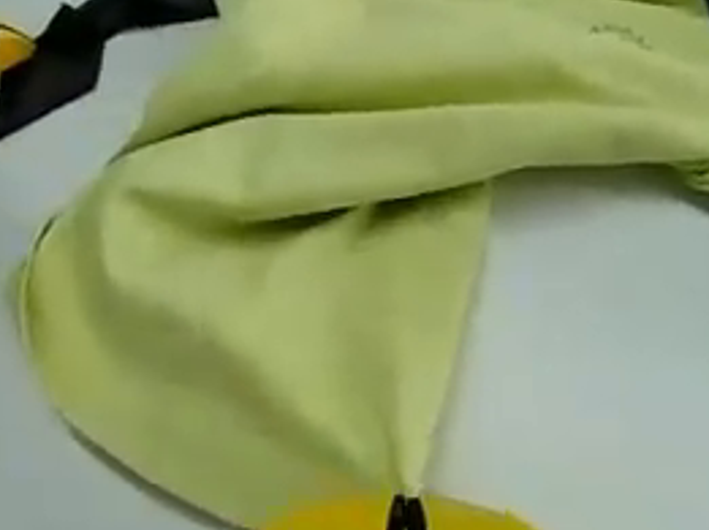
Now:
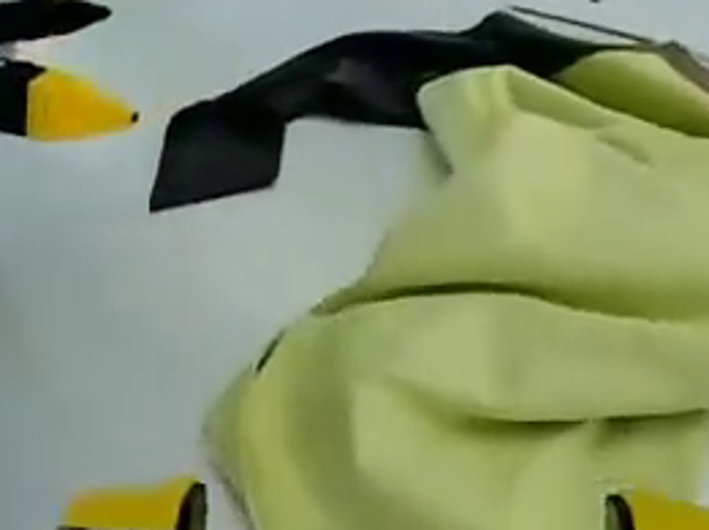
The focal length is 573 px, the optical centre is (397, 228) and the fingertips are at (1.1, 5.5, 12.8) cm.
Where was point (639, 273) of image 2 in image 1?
[393, 71]
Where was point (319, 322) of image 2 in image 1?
[95, 179]
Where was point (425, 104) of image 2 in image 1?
out of view
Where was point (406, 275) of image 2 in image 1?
[168, 120]
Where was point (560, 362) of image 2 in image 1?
[310, 159]
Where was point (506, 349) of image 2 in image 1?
[254, 157]
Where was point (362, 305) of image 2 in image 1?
[129, 154]
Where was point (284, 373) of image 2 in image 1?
[71, 231]
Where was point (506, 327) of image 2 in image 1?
[255, 139]
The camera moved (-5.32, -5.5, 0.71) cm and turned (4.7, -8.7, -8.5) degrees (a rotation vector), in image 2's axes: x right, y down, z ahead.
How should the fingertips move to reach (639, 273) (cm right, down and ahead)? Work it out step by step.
Same point in image 1: (393, 71)
Lens distortion: large, but it has little effect on this depth
Without the rotation = (393, 71) rotated by (-4.7, 8.7, 8.5) degrees = (499, 126)
Disparity in y = 126 - 273 = -147 px
Pixels from centre = 126 - 228 = -102 px
Depth = (focal length · move down - pixels from centre · move ahead) / disparity = (573 · (-5.5) - (-102) · 0.71) / (-147) = (-3151.5 - (-72.42)) / (-147) = -3079.08 / (-147) = 20.9 cm
Right of the camera ≈ 9.5 cm
Down from the camera ≈ 1.7 cm
Offset = (right, down, depth) - fingertips = (9.5, 1.7, 20.9) - (1.1, 5.5, 12.8) = (8.4, -3.8, 8.1) cm
Between the fingers? no
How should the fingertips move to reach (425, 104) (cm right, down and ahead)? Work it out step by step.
Same point in image 1: out of view, so can't triangulate
Depth ≈ 31.8 cm
Right of the camera = (x - centre x) · depth / focal length = (425 - 397) · 31.8 / 573 = 1.6 cm
Down from the camera = (y - centre y) · depth / focal length = (104 - 228) · 31.8 / 573 = -6.9 cm
Offset = (right, down, depth) - fingertips = (1.6, -6.9, 31.8) - (1.1, 5.5, 12.8) = (0.5, -12.4, 19.0) cm
Between the fingers? no
